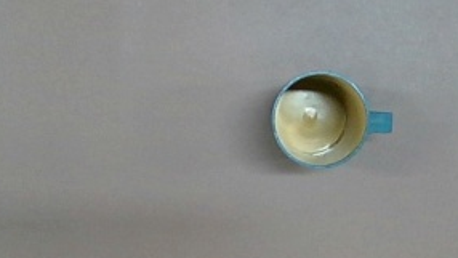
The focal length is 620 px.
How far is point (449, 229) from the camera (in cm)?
63.2
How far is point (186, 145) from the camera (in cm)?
61.2
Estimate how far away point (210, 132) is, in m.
0.61
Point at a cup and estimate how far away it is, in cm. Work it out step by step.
Pixel: (322, 119)
Edge pixels: (300, 76), (351, 155)
Span in the image = √((351 - 300)² + (155 - 76)²) = 94 px
Physical span ≈ 9.1 cm
Distance = focal length × physical span / span in the image = 620 × 9.1 / 94 = 60.0 cm
